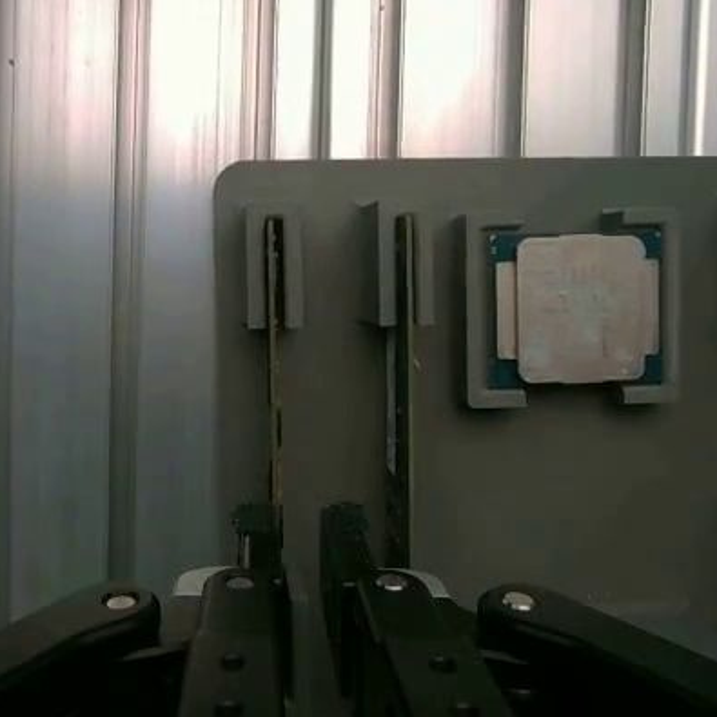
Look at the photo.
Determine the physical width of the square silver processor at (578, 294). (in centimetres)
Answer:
4.8 cm
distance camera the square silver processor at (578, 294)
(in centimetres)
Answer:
20.7 cm
